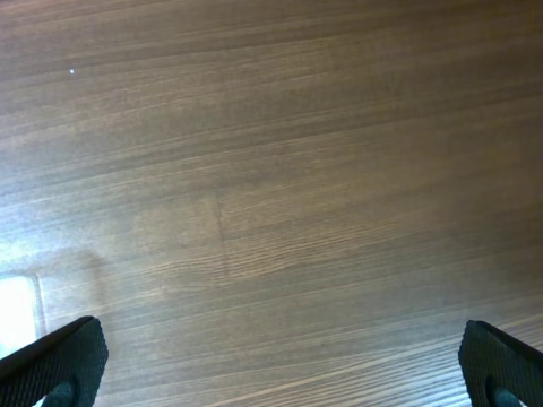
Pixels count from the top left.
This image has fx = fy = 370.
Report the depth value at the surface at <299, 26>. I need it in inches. 17.5
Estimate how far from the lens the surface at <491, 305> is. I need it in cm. 40.5
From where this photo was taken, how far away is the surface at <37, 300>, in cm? 40.3
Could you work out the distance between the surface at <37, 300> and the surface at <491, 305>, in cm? 50.2
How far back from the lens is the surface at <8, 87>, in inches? 17.0
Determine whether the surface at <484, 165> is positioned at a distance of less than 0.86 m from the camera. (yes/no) Yes.
